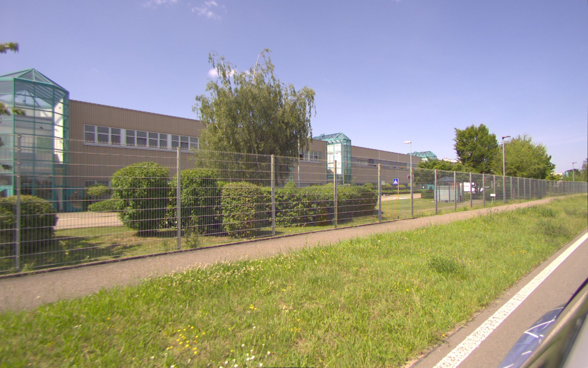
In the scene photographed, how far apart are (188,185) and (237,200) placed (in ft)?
4.67

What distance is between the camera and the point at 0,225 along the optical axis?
22.7 ft

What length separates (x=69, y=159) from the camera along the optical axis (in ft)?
95.6

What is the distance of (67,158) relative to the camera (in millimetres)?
27563

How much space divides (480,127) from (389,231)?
4505cm

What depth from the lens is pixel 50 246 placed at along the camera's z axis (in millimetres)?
7093

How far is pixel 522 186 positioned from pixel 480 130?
67.1 ft

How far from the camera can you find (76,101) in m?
29.6

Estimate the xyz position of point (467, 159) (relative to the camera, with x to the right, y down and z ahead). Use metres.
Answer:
(26.06, -2.98, 44.55)

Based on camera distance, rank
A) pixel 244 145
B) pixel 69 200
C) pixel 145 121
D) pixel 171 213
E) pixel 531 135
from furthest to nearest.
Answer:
pixel 531 135
pixel 145 121
pixel 69 200
pixel 244 145
pixel 171 213

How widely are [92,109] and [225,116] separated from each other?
19801mm

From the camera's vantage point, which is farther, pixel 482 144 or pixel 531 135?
pixel 482 144

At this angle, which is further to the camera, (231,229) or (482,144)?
(482,144)

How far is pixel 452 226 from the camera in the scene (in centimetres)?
898

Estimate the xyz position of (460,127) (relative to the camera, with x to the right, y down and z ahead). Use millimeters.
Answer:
(25303, -7582, 45192)

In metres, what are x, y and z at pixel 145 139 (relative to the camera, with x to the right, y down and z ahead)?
(-16.27, -4.43, 34.14)

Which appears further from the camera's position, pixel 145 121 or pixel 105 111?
pixel 145 121

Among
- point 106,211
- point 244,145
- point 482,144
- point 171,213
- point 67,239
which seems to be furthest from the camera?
point 482,144

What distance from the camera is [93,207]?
5391mm

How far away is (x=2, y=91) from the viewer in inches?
1140

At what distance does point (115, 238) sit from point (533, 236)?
35.8 ft

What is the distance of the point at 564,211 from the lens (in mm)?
14882

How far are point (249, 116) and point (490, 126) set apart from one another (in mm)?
38603
